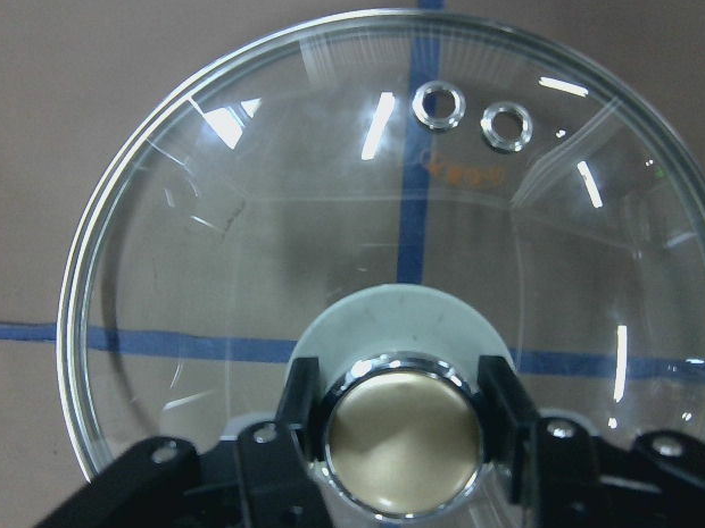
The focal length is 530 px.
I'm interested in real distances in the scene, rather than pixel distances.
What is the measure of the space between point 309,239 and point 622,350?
0.131m

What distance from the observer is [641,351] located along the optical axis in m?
0.209

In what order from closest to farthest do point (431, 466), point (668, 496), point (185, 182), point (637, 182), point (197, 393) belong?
point (668, 496), point (431, 466), point (637, 182), point (185, 182), point (197, 393)

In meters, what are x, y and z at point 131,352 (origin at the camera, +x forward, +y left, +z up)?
(0.217, 0.089, -0.036)

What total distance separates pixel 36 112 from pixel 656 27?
0.744ft

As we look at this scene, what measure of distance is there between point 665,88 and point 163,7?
18.2 centimetres

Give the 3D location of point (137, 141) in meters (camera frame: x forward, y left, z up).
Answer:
(0.195, 0.079, 0.045)

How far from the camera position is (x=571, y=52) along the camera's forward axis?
184mm

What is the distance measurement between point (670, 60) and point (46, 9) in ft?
0.735

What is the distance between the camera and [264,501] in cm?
8.6

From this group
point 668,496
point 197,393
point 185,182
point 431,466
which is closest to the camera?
point 668,496

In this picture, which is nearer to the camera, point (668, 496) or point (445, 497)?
point (668, 496)

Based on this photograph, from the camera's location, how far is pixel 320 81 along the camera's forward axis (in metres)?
0.193

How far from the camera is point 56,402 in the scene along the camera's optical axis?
22.3 cm

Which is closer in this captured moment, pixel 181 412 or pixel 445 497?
pixel 445 497

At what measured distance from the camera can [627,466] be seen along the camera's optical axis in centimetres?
10.0

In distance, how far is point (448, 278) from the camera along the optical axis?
206 millimetres

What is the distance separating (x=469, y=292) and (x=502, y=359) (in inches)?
2.50

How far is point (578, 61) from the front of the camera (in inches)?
7.16

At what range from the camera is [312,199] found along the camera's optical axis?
202mm

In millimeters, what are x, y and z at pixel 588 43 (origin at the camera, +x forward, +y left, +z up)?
(186, -84, 78)

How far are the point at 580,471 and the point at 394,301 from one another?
0.212 feet

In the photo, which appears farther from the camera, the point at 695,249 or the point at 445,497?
the point at 695,249
